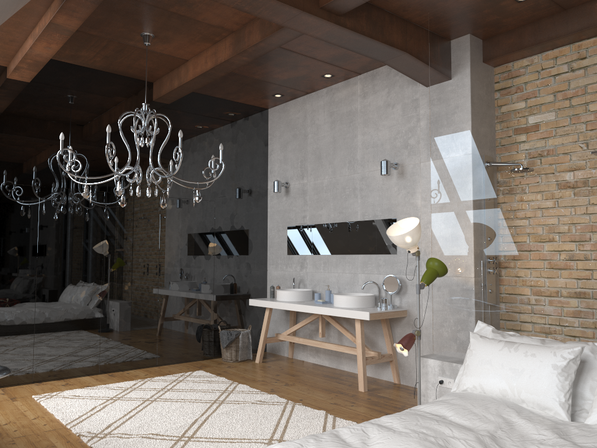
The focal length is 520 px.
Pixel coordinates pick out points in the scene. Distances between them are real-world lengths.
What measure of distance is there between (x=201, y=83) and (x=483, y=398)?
13.6 ft

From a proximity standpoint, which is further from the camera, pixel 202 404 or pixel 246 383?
pixel 246 383

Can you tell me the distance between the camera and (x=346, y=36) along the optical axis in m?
4.20

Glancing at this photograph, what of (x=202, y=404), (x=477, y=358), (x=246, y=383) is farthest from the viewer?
(x=246, y=383)

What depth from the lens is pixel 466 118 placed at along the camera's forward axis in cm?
409

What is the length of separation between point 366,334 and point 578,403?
282 centimetres

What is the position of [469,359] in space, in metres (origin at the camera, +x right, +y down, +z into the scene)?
(1.10, 0.87, 3.34)

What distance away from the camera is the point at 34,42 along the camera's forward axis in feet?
14.3

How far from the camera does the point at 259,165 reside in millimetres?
7126

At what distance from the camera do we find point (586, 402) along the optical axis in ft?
9.68

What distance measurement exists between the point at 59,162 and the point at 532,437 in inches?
155

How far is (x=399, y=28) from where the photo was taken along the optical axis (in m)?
4.48

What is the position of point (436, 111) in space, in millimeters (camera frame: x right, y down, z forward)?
(1149, -940, 4310)

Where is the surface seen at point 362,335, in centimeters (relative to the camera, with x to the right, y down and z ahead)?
(63, 110, 507)

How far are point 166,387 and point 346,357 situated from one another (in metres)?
2.01

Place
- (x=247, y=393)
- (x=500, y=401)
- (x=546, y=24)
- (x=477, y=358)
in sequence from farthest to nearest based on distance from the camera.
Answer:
1. (x=247, y=393)
2. (x=546, y=24)
3. (x=477, y=358)
4. (x=500, y=401)

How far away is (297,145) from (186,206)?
63.9 inches

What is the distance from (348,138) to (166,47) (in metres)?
2.22

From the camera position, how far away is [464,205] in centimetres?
406

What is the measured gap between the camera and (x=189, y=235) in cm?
639

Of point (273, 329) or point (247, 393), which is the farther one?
point (273, 329)

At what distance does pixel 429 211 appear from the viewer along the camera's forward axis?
508 cm
